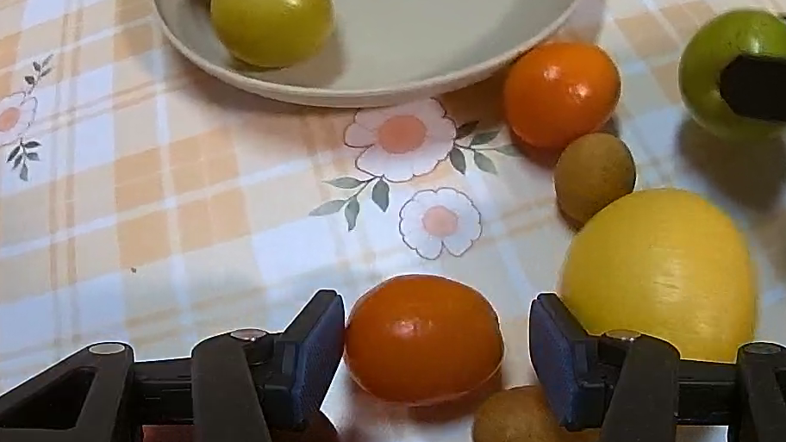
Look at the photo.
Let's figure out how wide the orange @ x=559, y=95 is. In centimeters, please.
The orange @ x=559, y=95: about 4.3 cm.
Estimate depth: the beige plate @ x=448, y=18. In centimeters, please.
Roughly 26.2 cm from the viewpoint.
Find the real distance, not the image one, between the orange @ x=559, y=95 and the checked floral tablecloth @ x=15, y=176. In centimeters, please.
Somewhere around 21.7 cm.
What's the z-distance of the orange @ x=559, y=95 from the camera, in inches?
The orange @ x=559, y=95 sits about 8.2 in away.
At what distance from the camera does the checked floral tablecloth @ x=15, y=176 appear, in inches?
Roughly 9.0 in from the viewpoint.
